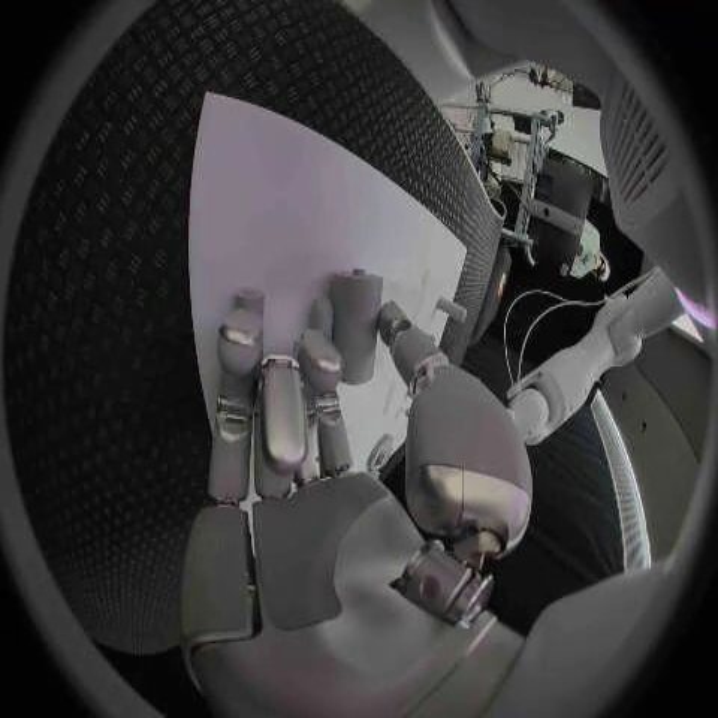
At what distance from the camera does point x=461, y=253 appear? Roughly is fine.
Answer: 11 in.
At what distance from the camera does point x=220, y=305 appear? Roughly is fine.
Answer: 3 in.
At what distance from the camera does point x=498, y=268 appear? Roughly is fine.
Answer: 51 in.
At what distance from the camera does point x=388, y=391 appear? Roughly is fine.
Answer: 10 in.
At what distance from the camera does point x=515, y=241 appear? Roughly is fine.
Answer: 36 in.
At what distance from the camera does point x=419, y=287 appear? Roughly is fine.
Answer: 9 in.
quick q: point x=186, y=222 under 1 in from the cam?
Answer: No.
If I drew a straight line from point x=388, y=391 to point x=498, y=268, how long would it be? Roughly is fine.
Answer: 64 in.
